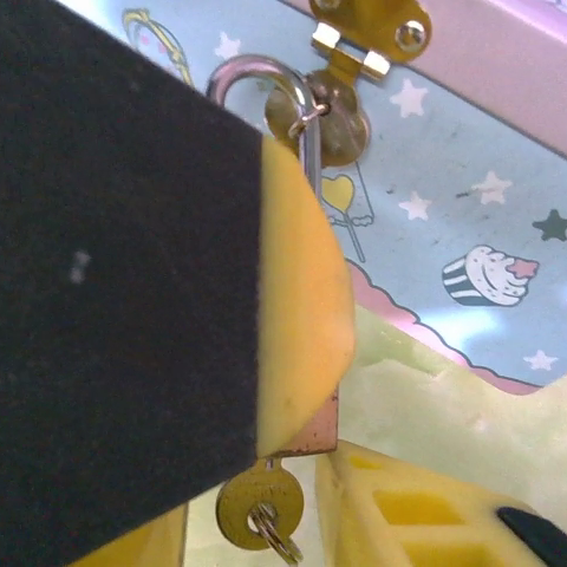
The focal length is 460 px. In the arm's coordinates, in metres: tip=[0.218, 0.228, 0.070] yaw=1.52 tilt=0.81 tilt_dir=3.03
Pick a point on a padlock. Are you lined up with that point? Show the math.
Padlock: pixel (323, 423)
Spot straight below the gripper: (251, 464)
Gap right in the image ≈ 0.012 m
Gap up in the image ≈ 0.007 m
Image right, in the arm's axes = (cos(yaw), sin(yaw)) = (cos(1.52), sin(1.52)) = (0.051, 0.999)
Image up, in the arm's axes = (-sin(yaw), cos(yaw)) = (-0.999, 0.051)
Move = gap right * image right + gap up * image up = 0.012 * (0.051, 0.999) + 0.007 * (-0.999, 0.051) = (-0.006, 0.012) m
Goal = tip + move = (0.218, 0.228) + (-0.006, 0.012) = (0.212, 0.240) m
Distance to move = sqrt((-0.006)^2 + 0.012^2) = 0.013 m
Lined up (within 0.02 m)? 0.013 < 0.02, so yes
